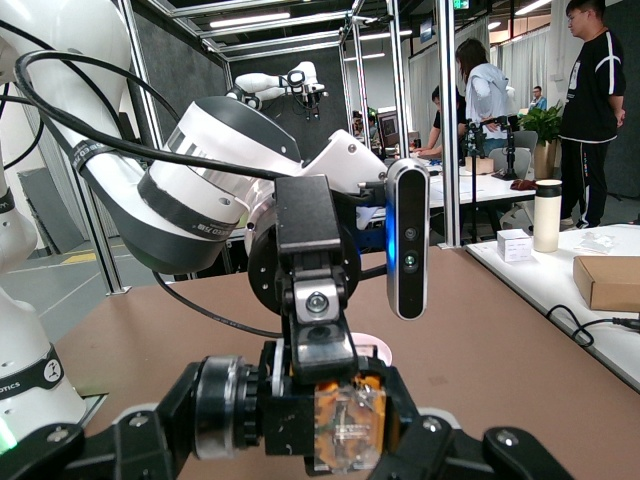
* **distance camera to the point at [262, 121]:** 29.6 cm
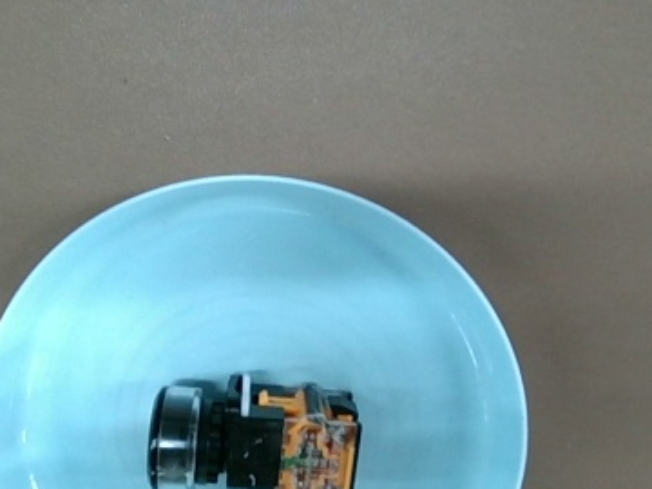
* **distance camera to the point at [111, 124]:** 23.0 cm
